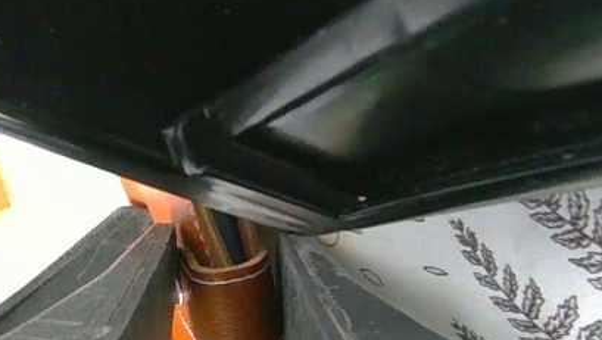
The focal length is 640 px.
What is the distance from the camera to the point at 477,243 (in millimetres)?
108

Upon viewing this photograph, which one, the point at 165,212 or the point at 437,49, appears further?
the point at 165,212

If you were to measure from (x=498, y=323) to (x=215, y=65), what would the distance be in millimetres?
67

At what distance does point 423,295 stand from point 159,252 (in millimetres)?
51

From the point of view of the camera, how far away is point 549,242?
0.320 feet

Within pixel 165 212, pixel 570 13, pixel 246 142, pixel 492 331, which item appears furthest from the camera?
pixel 165 212

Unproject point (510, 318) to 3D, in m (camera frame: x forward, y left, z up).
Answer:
(0.109, -0.034, -0.024)

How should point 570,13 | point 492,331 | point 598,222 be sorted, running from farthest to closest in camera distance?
point 492,331, point 598,222, point 570,13

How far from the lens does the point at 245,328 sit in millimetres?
130

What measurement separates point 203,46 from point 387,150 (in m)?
0.027

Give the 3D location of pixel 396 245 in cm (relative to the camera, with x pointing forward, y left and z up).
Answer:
(12.4, -1.8, -1.4)

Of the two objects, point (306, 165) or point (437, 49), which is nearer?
point (437, 49)

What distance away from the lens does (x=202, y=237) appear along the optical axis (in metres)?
0.131

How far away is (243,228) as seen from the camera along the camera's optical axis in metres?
0.129

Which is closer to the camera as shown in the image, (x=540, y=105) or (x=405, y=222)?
(x=540, y=105)

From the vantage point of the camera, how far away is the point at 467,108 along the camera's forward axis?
0.053 metres

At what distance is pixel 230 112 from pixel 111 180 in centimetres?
18.5

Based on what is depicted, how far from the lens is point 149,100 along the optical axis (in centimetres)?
7.2

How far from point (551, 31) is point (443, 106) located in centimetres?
1.4

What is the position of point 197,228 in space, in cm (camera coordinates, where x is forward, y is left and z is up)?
(13.3, 2.2, -1.2)

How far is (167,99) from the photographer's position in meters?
0.073

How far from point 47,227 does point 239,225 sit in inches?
10.05

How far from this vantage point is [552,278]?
3.93 inches
